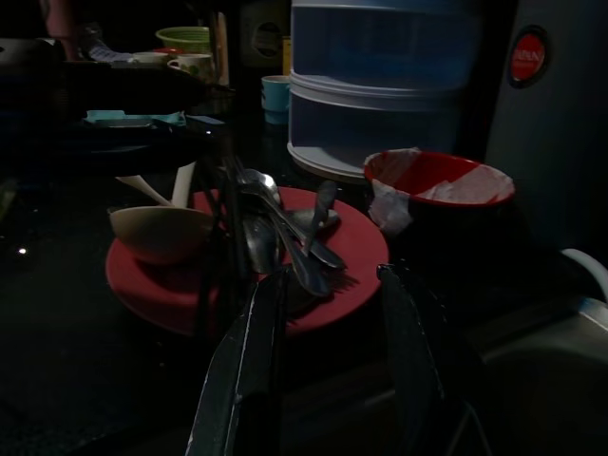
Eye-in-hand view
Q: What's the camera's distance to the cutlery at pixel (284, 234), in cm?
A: about 33.0 cm
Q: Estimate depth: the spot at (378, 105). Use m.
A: about 0.442 m
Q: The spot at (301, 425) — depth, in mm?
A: about 236 mm
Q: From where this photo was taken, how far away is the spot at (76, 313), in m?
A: about 0.261 m
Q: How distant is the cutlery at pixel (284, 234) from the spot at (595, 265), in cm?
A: about 26.4 cm
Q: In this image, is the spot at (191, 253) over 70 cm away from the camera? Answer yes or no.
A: no
